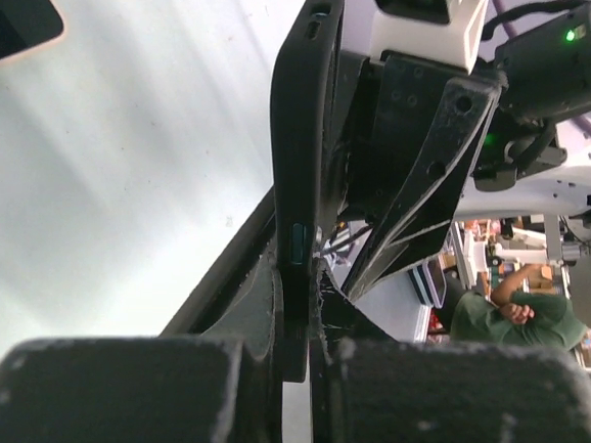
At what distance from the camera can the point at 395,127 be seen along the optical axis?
0.722 feet

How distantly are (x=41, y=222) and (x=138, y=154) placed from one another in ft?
0.31

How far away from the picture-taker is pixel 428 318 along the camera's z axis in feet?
3.34

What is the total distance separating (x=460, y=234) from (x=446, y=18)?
1.39 metres

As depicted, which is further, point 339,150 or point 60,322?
point 60,322

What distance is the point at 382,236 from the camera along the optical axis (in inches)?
7.76

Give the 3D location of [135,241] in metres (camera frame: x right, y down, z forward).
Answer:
(-0.125, 0.016, 0.313)

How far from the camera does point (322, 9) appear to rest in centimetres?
11.1

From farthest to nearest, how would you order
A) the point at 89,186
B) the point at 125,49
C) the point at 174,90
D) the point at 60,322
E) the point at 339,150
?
the point at 174,90, the point at 125,49, the point at 89,186, the point at 60,322, the point at 339,150

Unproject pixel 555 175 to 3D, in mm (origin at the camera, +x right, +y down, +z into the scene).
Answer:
(249, -44, 374)

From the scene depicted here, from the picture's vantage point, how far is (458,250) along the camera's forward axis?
144.1 centimetres

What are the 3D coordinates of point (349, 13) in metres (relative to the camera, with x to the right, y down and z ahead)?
(0.094, -0.363, 0.690)

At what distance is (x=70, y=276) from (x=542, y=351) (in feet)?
0.95

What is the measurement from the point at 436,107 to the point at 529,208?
32.8 centimetres

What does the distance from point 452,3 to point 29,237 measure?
0.889 feet

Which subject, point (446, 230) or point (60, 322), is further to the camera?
point (60, 322)

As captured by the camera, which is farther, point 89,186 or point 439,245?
point 89,186

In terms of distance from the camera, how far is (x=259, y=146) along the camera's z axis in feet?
1.53

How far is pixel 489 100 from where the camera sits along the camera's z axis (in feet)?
0.60

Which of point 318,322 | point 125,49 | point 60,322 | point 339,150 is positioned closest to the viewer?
point 318,322

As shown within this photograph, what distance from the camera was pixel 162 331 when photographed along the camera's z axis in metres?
0.33

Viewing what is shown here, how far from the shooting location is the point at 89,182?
0.28 m

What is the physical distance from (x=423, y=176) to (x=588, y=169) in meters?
0.26
